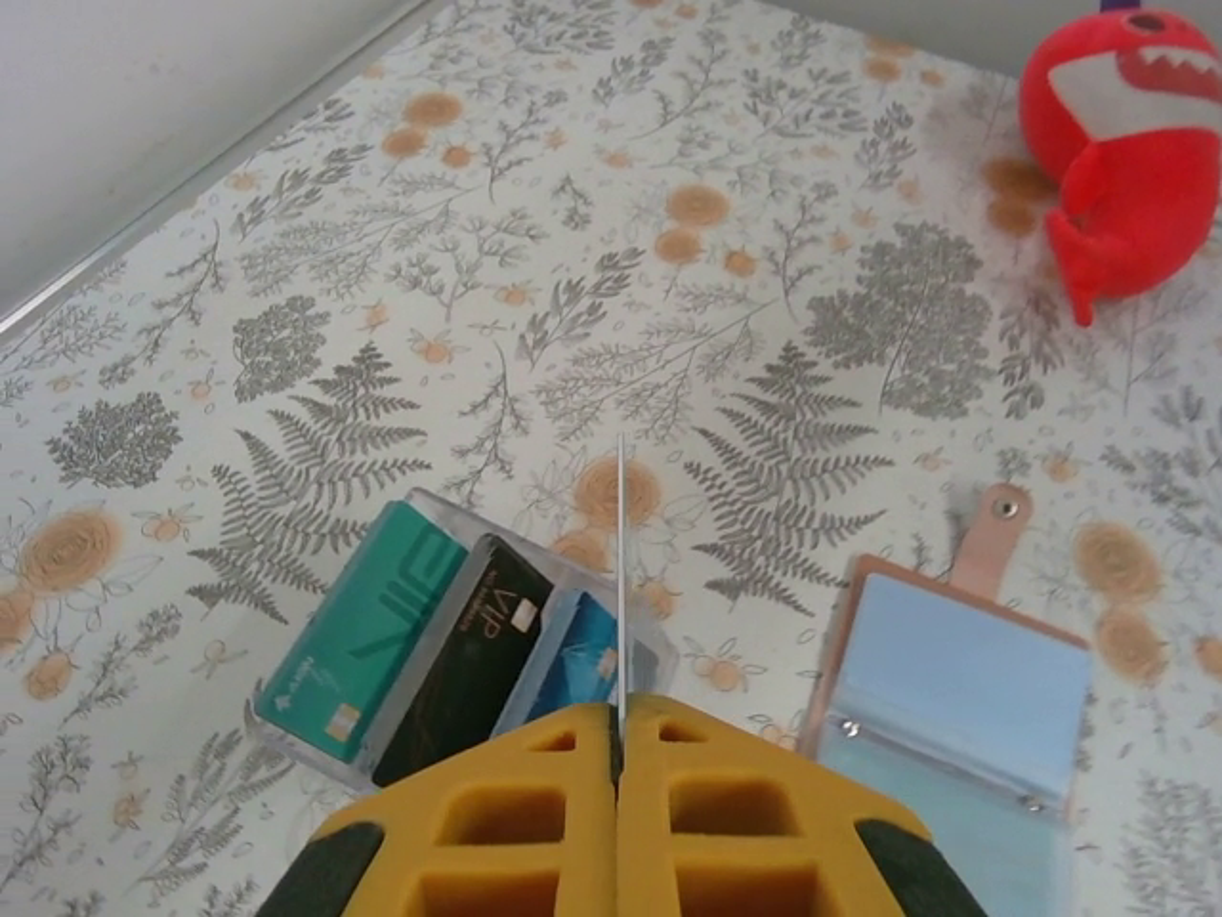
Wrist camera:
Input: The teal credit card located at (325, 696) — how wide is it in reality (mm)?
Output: 36 millimetres.
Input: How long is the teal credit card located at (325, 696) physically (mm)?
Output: 85 millimetres.
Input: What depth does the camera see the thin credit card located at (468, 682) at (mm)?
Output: 264 millimetres.
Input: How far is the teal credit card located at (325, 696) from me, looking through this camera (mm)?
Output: 249 millimetres.
